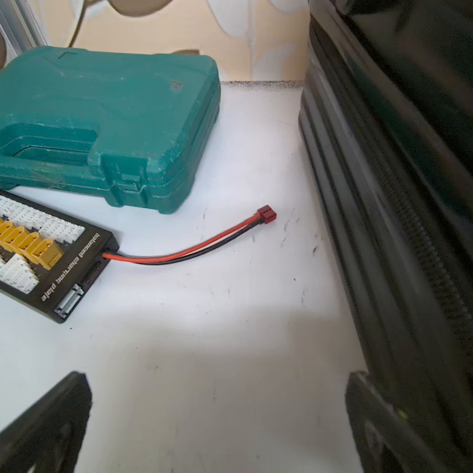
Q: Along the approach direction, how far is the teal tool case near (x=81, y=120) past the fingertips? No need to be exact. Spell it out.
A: Seven inches.
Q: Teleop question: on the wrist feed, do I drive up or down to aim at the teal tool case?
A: Up.
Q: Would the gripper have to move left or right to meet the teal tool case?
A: Left.
